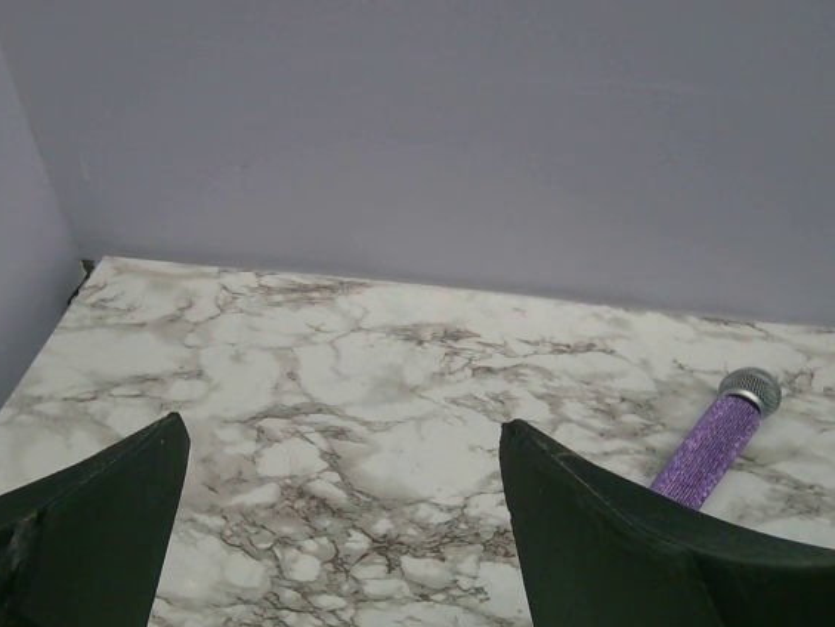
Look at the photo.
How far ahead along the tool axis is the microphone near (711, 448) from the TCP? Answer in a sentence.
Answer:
Along where the gripper points, the separation between its tips and the microphone near (711, 448) is 6.7 inches.
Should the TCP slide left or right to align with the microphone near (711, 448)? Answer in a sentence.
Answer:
The lateral correction needed for the microphone near (711, 448) is to the right.
